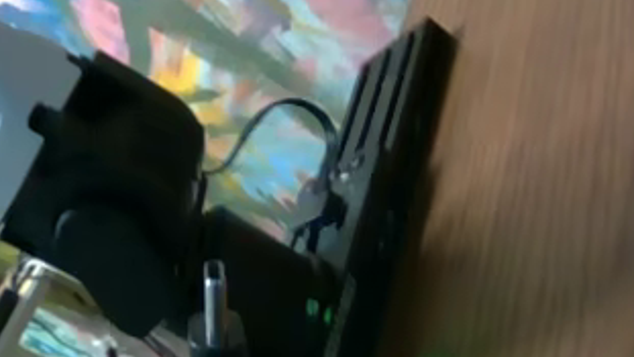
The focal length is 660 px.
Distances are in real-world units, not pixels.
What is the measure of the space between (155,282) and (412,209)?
0.150 meters

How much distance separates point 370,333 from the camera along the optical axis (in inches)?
12.20

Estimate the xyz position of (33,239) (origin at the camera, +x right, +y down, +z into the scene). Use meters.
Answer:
(-0.107, 0.023, 0.237)

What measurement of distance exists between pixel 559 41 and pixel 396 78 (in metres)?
0.097

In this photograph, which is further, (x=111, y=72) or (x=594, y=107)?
(x=594, y=107)

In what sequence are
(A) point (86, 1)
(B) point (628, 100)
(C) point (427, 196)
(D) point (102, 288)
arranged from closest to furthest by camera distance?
(D) point (102, 288)
(B) point (628, 100)
(C) point (427, 196)
(A) point (86, 1)

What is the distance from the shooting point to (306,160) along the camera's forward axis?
1205mm

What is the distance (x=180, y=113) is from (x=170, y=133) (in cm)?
1.3

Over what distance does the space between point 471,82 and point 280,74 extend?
27.21 inches

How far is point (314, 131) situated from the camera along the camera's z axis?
1142 mm

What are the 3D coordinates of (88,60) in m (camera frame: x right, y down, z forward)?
(-0.094, -0.049, 0.267)

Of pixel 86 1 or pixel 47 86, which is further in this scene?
pixel 86 1

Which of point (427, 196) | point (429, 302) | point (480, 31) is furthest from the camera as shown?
point (480, 31)

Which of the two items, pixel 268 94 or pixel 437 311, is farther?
pixel 268 94

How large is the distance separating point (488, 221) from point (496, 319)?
0.168ft

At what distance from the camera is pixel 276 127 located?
115.7cm

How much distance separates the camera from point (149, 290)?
0.254m

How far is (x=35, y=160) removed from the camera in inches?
9.04

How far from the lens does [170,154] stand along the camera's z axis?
0.871 ft

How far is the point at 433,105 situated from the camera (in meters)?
0.397

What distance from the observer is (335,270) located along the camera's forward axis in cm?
31.5

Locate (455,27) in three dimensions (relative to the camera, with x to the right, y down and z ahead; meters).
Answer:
(0.081, -0.090, 0.434)

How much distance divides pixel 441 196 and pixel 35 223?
0.635ft
